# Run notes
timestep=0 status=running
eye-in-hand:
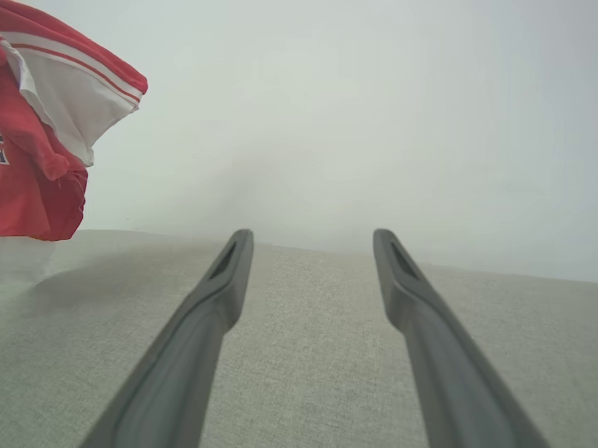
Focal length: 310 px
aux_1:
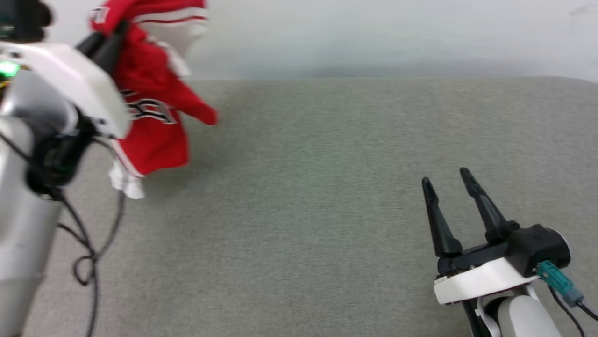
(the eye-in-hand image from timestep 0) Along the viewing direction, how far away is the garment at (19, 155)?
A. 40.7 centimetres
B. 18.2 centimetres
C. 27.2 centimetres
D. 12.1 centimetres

C

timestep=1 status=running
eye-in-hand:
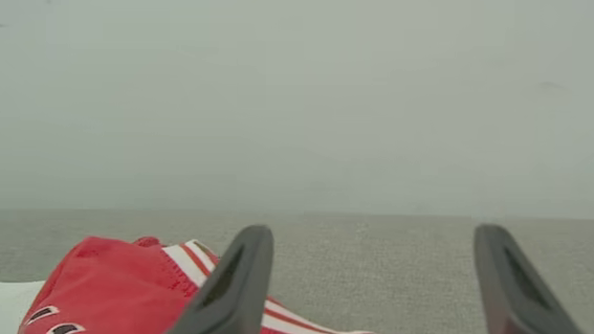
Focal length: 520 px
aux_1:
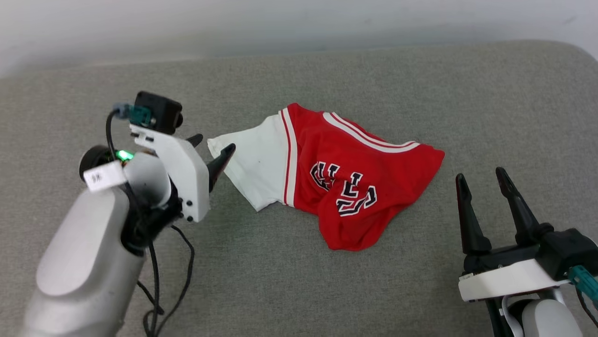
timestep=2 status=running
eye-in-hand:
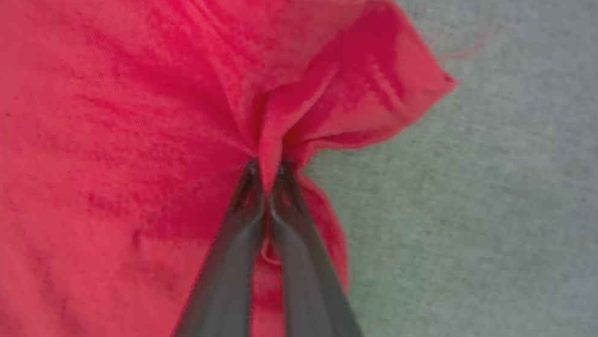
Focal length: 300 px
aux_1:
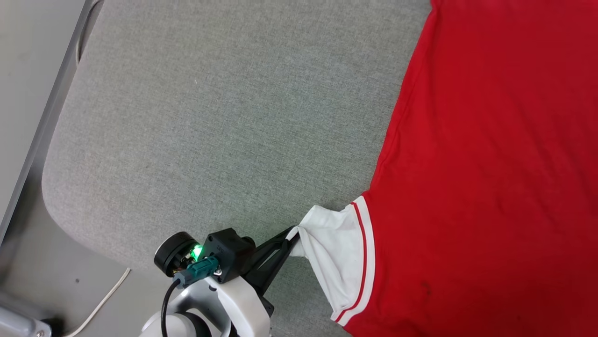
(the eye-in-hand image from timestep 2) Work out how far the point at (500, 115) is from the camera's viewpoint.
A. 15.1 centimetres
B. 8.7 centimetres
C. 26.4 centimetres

B

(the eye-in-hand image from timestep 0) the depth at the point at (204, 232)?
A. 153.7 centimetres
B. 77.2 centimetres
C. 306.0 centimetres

B

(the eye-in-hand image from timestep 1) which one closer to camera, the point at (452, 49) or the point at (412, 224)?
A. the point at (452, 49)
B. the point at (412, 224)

B

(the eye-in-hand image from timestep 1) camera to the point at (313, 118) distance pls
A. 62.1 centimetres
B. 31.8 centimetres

A

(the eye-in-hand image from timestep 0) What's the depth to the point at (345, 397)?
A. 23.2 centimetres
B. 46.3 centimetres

A

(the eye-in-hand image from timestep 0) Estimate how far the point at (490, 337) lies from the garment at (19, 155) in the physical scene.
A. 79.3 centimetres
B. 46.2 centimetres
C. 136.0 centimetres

B

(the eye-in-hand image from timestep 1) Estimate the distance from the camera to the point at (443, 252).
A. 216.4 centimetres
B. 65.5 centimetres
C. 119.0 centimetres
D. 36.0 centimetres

D

